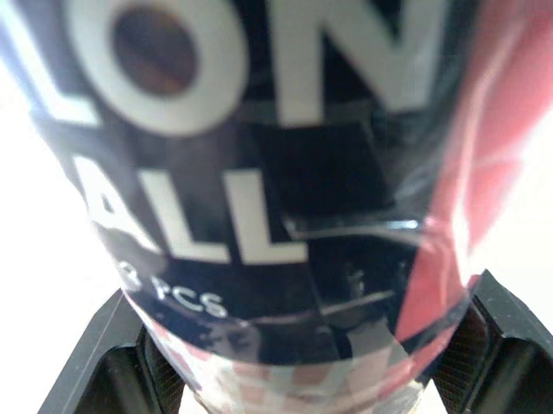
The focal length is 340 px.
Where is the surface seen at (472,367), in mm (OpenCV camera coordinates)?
(36, 30, 62)

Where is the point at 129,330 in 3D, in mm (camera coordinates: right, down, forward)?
(-27, 22, 60)

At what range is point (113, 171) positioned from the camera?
42 millimetres

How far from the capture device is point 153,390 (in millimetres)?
64

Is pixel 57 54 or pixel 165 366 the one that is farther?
pixel 165 366

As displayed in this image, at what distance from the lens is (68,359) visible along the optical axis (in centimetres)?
5.7

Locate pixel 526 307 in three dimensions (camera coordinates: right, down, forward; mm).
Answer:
(45, 18, 60)

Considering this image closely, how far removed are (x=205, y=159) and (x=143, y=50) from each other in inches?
0.48

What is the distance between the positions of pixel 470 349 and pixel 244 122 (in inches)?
2.34

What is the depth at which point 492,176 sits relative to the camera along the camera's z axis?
0.045 m

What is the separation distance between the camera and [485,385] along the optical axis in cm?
6.2

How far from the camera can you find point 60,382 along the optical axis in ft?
0.179

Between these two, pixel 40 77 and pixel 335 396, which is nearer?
pixel 40 77

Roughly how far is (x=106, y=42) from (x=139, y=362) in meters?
0.052

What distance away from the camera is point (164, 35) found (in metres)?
0.032

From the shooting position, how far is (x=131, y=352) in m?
0.059

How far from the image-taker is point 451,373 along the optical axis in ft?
0.220
